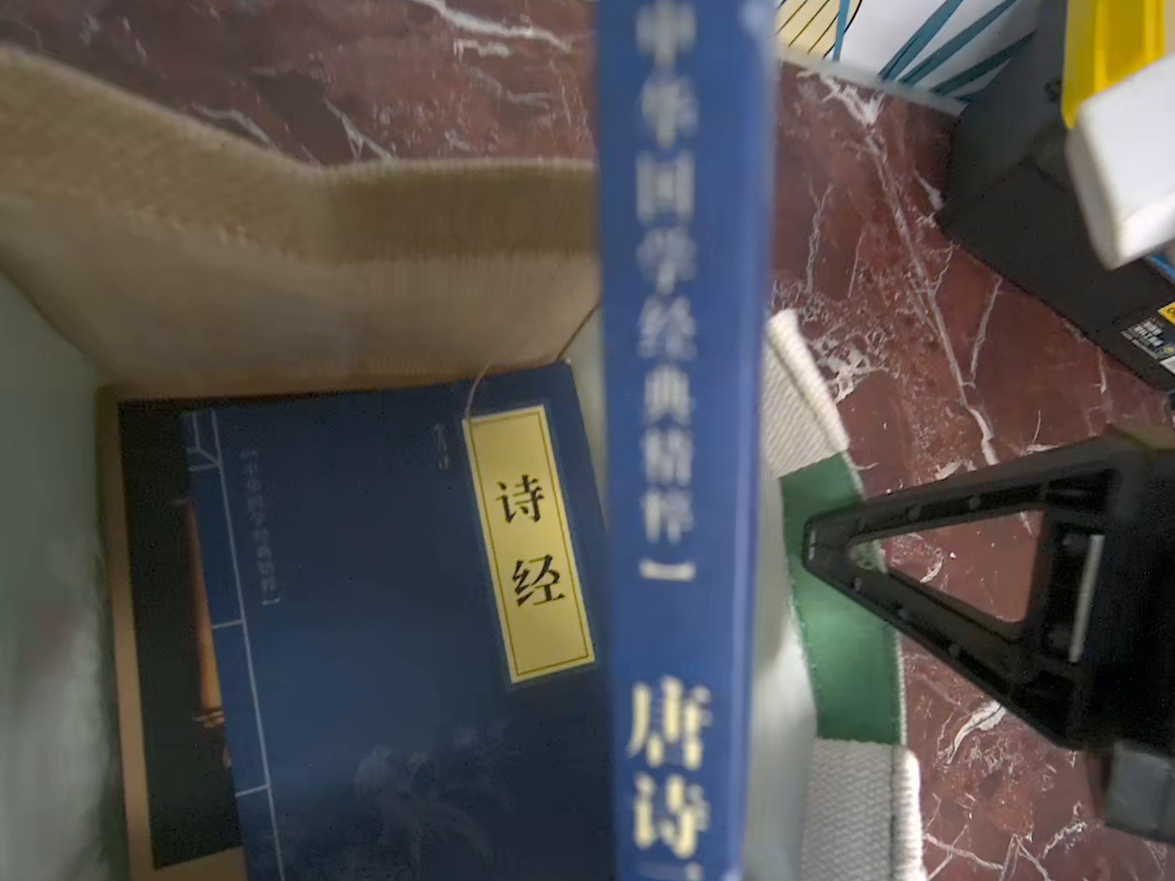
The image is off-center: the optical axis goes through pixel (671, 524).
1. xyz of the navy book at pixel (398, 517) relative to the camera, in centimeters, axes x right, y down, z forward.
(-9.6, -0.4, 22.5)
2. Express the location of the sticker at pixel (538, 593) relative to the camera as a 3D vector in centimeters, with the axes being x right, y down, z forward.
(-4.9, 2.2, 23.3)
